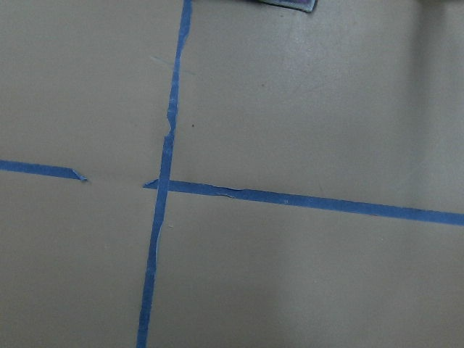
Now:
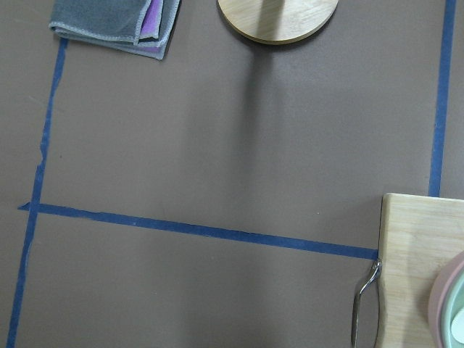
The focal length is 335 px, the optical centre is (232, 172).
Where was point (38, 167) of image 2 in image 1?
[166, 138]
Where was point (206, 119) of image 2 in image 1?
[368, 79]
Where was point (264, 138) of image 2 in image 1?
[439, 101]
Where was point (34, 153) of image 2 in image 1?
[160, 122]
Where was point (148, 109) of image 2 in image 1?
[296, 70]
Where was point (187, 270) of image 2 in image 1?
[352, 255]
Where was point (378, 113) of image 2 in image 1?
out of view
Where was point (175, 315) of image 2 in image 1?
[340, 306]
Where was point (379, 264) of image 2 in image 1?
out of view
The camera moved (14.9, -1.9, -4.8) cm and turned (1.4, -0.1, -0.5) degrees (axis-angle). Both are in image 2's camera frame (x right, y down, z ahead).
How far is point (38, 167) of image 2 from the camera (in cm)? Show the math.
In image 1: (166, 138)
Lens distortion: small
With the camera's turn undone = (166, 138) rotated by (-1.4, 0.1, 0.5) degrees = (167, 146)
Shift in x = 167 − 38 = 129 px
Pixels from centre = 167 − 232 = -65 px
Depth = (focal length × move right − pixels from centre × move ahead) / shift = (335 × 14.9 − (-65) × (-4.8)) / 129 = (4991.5 − 312) / 129 = 4679.5 / 129 = 36.3 cm
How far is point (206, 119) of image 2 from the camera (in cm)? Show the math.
In image 1: (368, 79)
Lens distortion: small
With the camera's turn undone = (368, 79) rotated by (-1.4, 0.1, 0.5) degrees = (369, 89)
Shift in x = 369 − 206 = 163 px
Pixels from centre = 369 − 232 = 137 px
Depth = (focal length × move right − pixels from centre × move ahead) / shift = (335 × 14.9 − 137 × (-4.8)) / 163 = (4991.5 − (-657.6)) / 163 = 5649.1 / 163 = 34.7 cm
